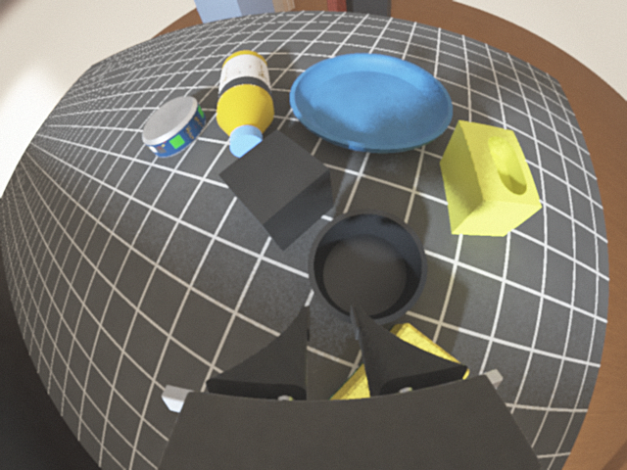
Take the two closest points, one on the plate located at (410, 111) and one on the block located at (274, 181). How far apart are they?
3.5 centimetres
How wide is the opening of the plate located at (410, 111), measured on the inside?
16.9 centimetres
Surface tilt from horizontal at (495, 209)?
90°
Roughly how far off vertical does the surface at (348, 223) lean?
8°
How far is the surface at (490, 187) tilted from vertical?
90°
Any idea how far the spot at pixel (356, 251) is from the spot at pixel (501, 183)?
12.2 centimetres
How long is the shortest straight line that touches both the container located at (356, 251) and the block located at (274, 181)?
1.9 centimetres
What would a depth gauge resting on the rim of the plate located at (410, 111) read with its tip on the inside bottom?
1.8 centimetres
